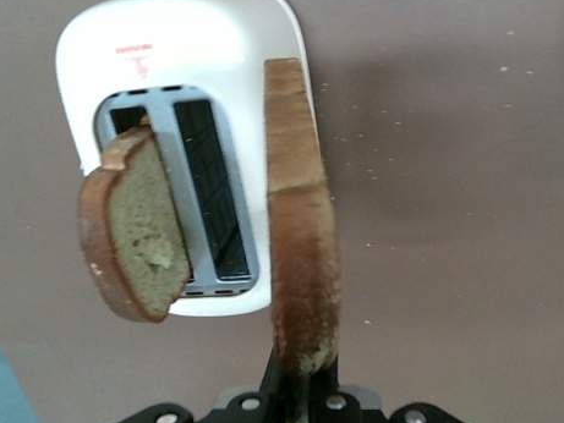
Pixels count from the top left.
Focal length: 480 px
<question>What length does the slice near (x=132, y=247) have? A rough figure will do. Use a full sentence.</question>
<answer>The longest measurement of the slice near (x=132, y=247) is around 0.10 m.</answer>
<question>I'd like to know the distance between the slice near (x=132, y=247) and the toaster near (x=174, y=58). A rough figure will do. Use a full sentence.</question>
<answer>The distance from the slice near (x=132, y=247) to the toaster near (x=174, y=58) is 0.11 m.</answer>
